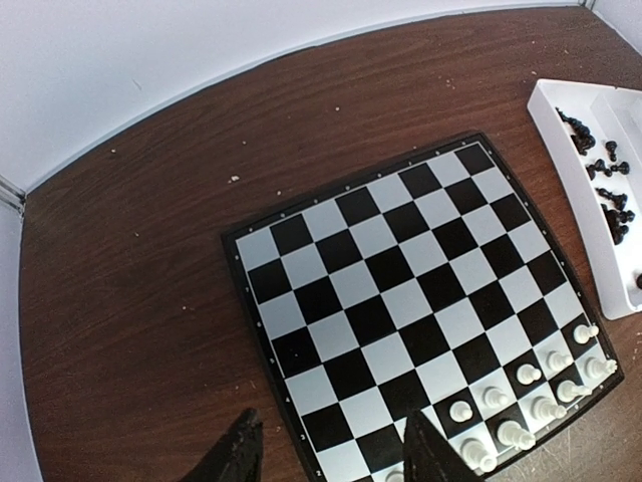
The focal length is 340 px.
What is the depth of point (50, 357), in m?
0.292
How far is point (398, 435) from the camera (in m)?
0.223
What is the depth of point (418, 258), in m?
0.271
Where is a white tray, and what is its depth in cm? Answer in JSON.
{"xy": [609, 109], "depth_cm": 29.2}
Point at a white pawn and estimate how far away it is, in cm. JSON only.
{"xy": [569, 391], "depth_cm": 20.9}
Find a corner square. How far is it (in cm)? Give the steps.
Location: (291, 233)
Opposite edges: (275, 241), (307, 228)
Size in pixels = sqrt((307 - 275)^2 + (241 - 228)^2) = 35 px
Physical size: about 3.0 cm
Depth = focal length * physical size / size in pixels = 340 * 3.0 / 35 = 29.1 cm
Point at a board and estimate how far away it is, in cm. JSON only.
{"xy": [399, 288], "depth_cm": 26.4}
